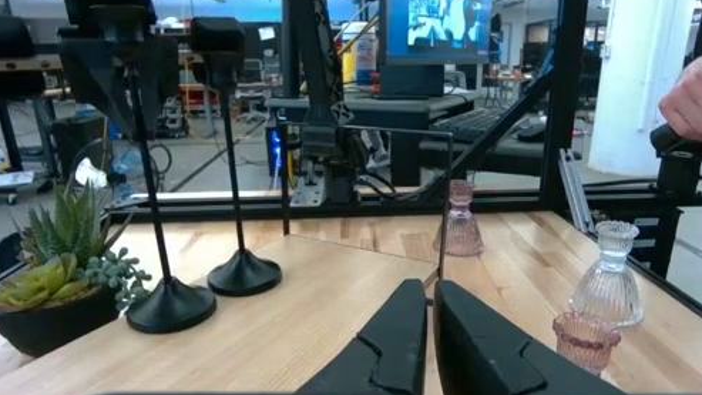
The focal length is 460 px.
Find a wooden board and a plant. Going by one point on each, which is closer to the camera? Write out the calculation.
Wooden board: pixel (191, 361), depth ≈ 33.8 cm
Plant: pixel (49, 285), depth ≈ 39.0 cm
Depths: 33.8 < 39.0
Closer to the camera: wooden board
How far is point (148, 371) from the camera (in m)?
0.32
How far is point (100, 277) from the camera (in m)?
0.41
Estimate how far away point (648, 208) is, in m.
0.87
